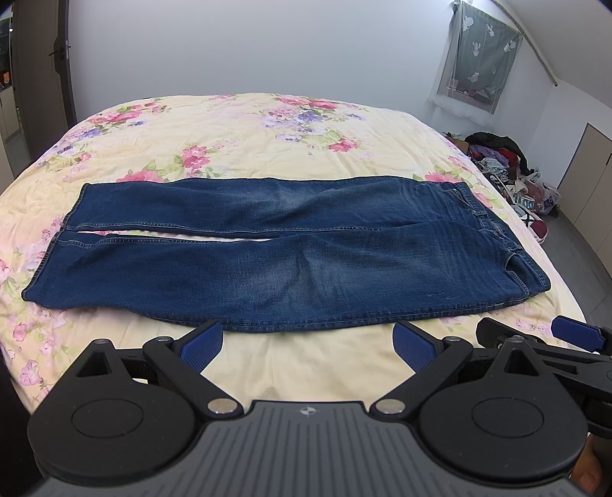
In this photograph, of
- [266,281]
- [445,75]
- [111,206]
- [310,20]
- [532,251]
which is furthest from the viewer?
[445,75]

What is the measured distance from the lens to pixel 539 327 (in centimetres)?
40.0

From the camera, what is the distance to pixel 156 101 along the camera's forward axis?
1.00 m

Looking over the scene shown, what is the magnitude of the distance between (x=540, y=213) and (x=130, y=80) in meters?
3.84

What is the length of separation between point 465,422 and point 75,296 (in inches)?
18.66

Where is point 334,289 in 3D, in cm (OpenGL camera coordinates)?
(3.9, -5.0, -39.8)

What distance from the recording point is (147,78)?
1678 mm

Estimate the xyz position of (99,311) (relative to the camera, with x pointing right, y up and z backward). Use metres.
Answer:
(-0.299, -0.084, -0.328)

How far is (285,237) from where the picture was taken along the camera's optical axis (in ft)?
1.46

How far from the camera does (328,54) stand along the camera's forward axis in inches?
71.90

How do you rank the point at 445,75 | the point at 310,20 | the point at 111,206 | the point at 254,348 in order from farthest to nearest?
the point at 445,75
the point at 310,20
the point at 111,206
the point at 254,348

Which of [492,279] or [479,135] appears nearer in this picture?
[492,279]

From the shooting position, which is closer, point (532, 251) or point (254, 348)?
point (254, 348)

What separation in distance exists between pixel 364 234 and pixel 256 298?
0.21 metres

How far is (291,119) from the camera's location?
91.2 cm

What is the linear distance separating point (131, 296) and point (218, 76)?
208.2cm

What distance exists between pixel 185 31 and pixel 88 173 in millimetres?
1755

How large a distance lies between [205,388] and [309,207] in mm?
494

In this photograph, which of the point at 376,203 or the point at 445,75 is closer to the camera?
the point at 376,203

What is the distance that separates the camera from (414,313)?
1.230 ft

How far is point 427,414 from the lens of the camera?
54 mm

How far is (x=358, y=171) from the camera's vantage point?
26.82 inches

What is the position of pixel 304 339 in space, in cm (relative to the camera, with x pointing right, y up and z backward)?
(-0.2, -10.7, -34.3)
